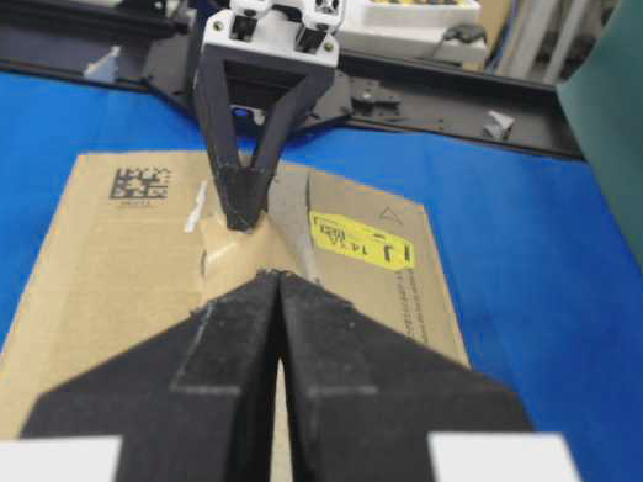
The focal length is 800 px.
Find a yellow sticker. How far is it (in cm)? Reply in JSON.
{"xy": [339, 234], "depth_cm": 43.1}
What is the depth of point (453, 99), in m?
0.909
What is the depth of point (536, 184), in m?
0.768
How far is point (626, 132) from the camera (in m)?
0.759
